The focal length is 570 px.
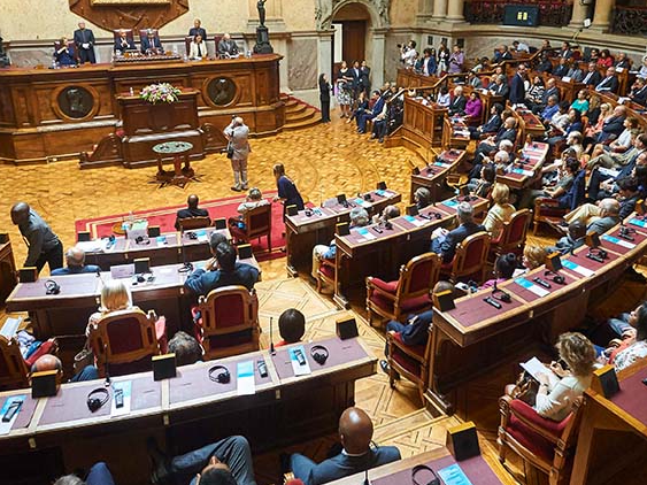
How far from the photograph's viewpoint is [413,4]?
17.8 meters

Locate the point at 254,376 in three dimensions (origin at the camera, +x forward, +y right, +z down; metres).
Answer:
(3.79, -0.45, 0.88)

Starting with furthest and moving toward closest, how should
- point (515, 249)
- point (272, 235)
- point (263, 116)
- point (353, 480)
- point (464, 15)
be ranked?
point (464, 15) > point (263, 116) > point (272, 235) > point (515, 249) > point (353, 480)

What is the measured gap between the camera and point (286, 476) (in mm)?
3187

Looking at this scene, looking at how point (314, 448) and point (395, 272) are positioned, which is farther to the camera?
point (395, 272)

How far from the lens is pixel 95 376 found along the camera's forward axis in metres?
4.02

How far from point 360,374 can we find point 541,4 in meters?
16.9

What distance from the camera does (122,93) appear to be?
1194 cm

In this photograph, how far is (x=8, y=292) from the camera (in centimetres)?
648

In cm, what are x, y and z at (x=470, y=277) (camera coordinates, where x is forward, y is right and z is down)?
(585, 152, 36)

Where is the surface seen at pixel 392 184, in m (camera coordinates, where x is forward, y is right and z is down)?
(10.19, 1.24, -1.04)

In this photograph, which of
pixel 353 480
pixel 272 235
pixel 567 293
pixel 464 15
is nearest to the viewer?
pixel 353 480

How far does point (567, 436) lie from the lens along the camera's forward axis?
11.0 feet

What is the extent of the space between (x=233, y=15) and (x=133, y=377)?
43.7 ft

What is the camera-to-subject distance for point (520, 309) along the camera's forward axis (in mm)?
4375

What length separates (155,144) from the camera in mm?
11434

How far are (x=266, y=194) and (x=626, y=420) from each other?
760cm

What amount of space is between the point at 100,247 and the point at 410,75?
11613 millimetres

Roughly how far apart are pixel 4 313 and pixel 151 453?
3762 millimetres

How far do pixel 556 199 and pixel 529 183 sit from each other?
424 mm

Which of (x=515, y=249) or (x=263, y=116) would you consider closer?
(x=515, y=249)

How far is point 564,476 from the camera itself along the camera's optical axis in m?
3.48
